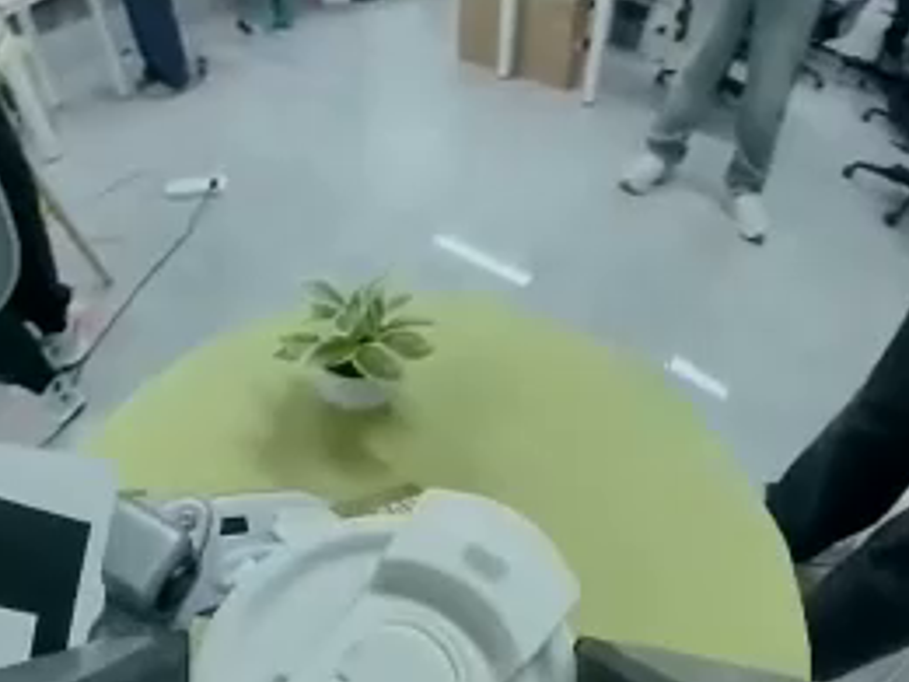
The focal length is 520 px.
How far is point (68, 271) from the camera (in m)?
1.552
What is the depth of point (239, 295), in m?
1.464
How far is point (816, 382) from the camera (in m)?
1.231
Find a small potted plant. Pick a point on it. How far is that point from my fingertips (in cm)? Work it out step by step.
Where the fingertips would meet: pixel (354, 633), depth ~ 10.7 cm
Small potted plant: pixel (358, 337), depth ~ 34.0 cm
Forward = object depth - fingertip depth = 34.0 - 10.7 = 23.3 cm
Right of the fingertips ~ -1.2 cm
Down from the fingertips ~ -8.5 cm
Distance = sqrt(forward**2 + right**2 + down**2) = sqrt(23.3**2 + (-1.2)**2 + (-8.5)**2) = 24.8 cm
